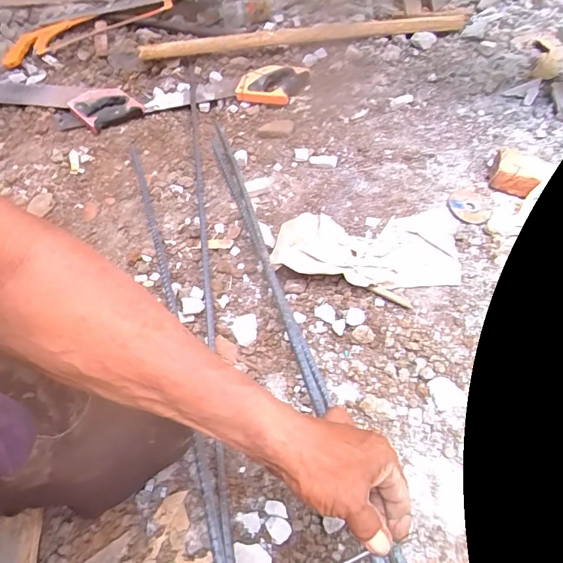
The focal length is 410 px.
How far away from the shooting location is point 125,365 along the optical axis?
274 mm

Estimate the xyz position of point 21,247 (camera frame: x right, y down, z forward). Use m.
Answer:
(-0.157, -0.020, 0.250)

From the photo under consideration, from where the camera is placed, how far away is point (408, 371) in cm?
54.6

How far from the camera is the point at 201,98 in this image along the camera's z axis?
0.904 metres

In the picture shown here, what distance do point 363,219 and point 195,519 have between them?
0.505 metres

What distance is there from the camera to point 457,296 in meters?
0.609

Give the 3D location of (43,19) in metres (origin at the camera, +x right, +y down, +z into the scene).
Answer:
(-0.632, -0.696, 1.101)

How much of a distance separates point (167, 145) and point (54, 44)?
19.07 inches

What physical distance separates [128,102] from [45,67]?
299mm

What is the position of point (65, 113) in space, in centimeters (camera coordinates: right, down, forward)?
(-46.8, -36.6, 90.1)

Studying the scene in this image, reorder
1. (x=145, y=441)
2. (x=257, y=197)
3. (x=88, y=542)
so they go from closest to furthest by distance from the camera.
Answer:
(x=145, y=441) → (x=88, y=542) → (x=257, y=197)

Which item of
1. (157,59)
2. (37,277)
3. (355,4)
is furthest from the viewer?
(355,4)

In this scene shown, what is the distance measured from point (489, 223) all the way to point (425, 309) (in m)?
0.195

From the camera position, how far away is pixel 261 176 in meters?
0.797

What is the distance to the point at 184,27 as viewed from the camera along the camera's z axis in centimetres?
107.3

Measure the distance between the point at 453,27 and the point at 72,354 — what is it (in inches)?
43.23

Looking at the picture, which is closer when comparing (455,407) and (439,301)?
(455,407)

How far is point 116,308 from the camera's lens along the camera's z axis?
0.272m

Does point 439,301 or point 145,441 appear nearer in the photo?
point 145,441

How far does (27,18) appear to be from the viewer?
1105 mm

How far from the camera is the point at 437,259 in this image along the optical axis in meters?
0.645

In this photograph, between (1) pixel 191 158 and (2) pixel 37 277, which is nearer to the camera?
(2) pixel 37 277

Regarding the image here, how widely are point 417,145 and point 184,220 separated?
0.459 metres
